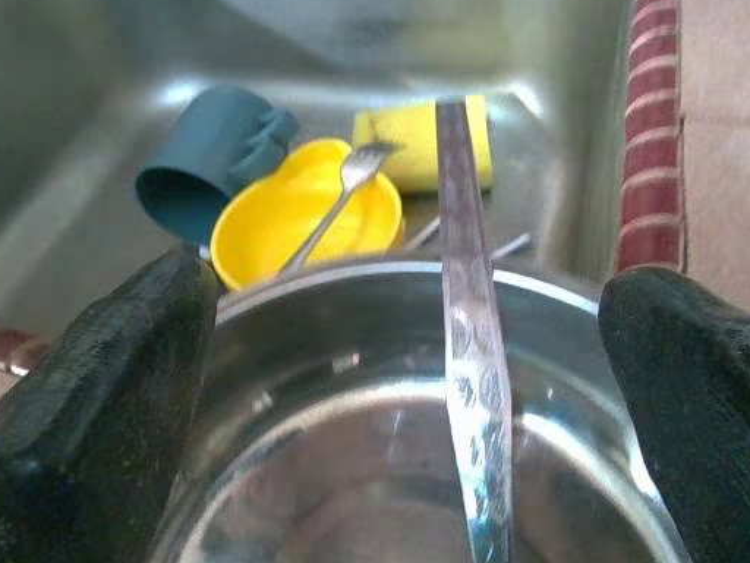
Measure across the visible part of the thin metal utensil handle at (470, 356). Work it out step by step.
Actual span ≈ 1.2 cm
Edges: (445, 358), (504, 354)
Span in the image = sqrt((504 - 445)^2 + (358 - 354)^2) = 59 px
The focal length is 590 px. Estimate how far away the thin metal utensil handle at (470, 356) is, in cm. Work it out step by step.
Depth = focal length * actual span / span in the image = 590 * 1.2 / 59 = 12.0 cm
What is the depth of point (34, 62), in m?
0.414
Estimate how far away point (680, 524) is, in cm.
7.9
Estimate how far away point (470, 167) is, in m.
0.147
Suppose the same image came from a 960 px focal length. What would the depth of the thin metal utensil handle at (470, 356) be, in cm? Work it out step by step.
Depth = focal length * actual span / span in the image = 960 * 1.2 / 59 = 19.5 cm
